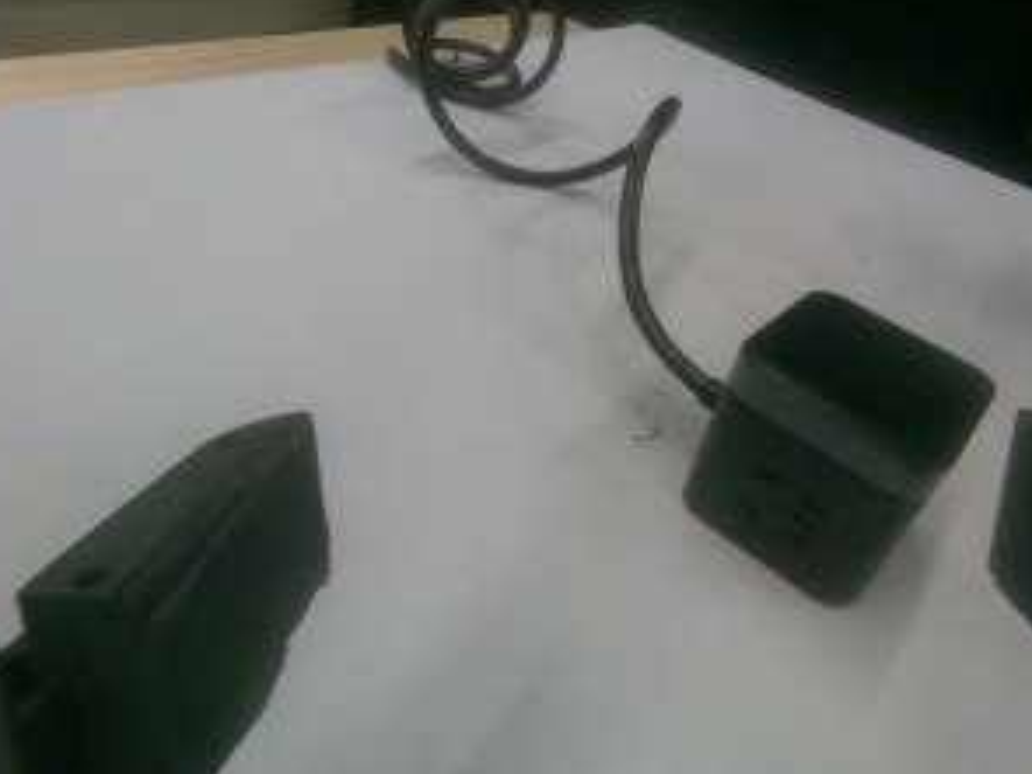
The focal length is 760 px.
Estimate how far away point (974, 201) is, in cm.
49.2
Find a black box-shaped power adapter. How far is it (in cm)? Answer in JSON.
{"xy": [848, 408], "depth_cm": 18.6}
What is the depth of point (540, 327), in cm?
28.4
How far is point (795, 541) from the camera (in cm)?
20.6
